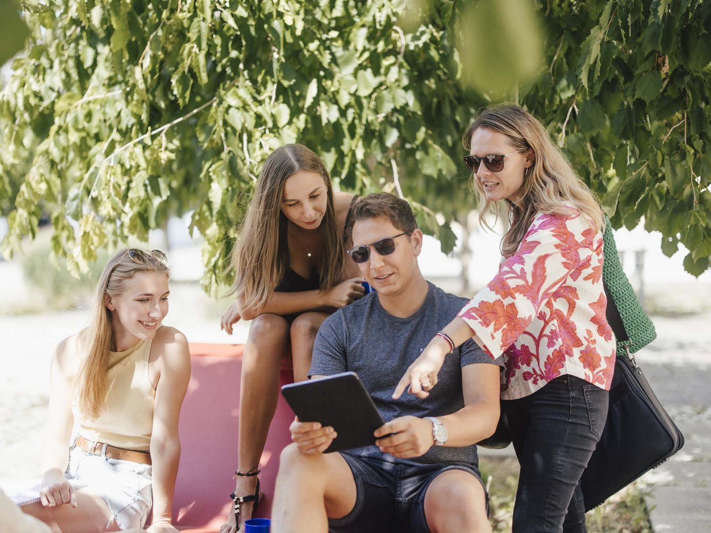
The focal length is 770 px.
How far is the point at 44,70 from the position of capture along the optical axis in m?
4.51

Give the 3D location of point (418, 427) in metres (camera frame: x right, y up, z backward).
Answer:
(0.16, -0.41, -1.96)

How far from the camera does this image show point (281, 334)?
9.17 feet

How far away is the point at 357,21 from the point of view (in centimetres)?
437

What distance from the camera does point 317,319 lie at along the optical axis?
9.00ft

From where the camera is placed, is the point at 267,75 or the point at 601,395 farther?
the point at 267,75

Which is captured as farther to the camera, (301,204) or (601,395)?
(301,204)

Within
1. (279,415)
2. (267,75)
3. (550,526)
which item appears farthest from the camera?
(267,75)

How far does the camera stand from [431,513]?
7.02 feet

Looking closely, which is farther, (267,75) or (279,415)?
(267,75)

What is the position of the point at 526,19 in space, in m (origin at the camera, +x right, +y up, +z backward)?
(0.19, 0.27, -0.85)

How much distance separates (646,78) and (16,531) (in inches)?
97.7

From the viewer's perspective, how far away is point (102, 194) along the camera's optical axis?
405 cm

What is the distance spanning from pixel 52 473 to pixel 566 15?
2709 mm

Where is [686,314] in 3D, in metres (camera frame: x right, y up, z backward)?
(4.92, -0.72, -11.54)

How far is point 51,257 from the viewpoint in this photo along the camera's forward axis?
4.45 m

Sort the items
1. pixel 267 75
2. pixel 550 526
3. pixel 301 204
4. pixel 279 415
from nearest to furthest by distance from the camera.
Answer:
1. pixel 550 526
2. pixel 301 204
3. pixel 279 415
4. pixel 267 75

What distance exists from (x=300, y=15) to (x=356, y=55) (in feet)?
1.15

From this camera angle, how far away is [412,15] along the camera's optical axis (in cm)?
163

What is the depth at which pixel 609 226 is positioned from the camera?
2.29 meters

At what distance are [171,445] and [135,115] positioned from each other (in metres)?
2.10

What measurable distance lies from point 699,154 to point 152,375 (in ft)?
7.15

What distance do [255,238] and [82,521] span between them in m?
1.13
